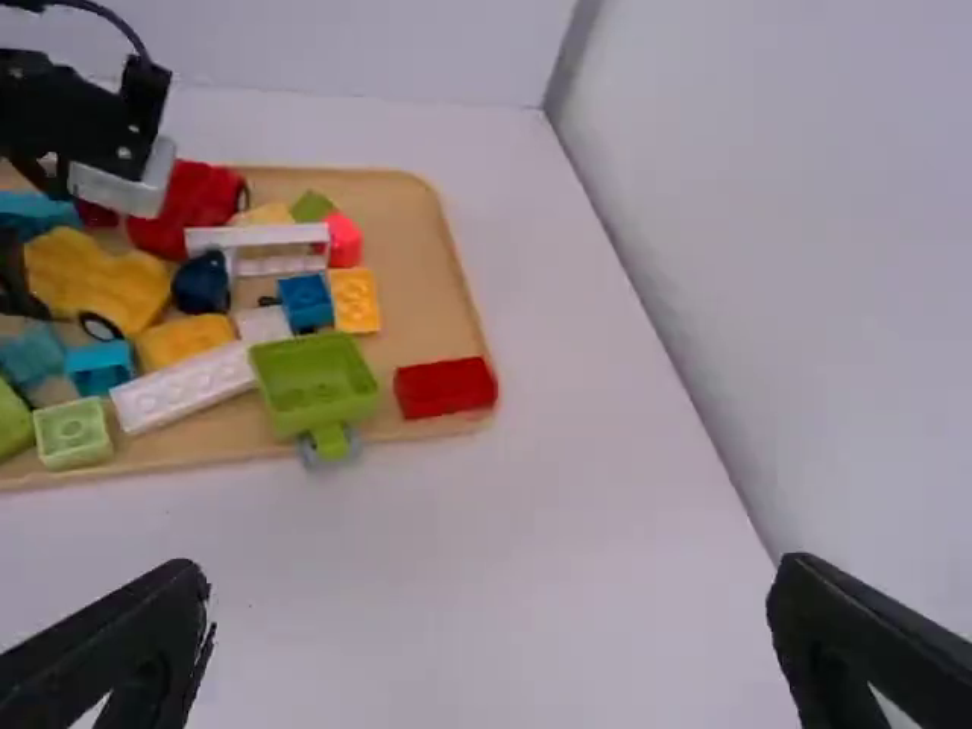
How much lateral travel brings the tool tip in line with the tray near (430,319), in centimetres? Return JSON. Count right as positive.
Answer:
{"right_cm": -4.7}
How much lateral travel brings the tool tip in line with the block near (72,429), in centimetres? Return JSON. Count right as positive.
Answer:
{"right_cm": -23.8}
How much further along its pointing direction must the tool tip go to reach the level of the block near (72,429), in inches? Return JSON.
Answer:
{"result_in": 8.5}
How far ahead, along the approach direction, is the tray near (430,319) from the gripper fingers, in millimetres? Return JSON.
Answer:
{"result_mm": 368}
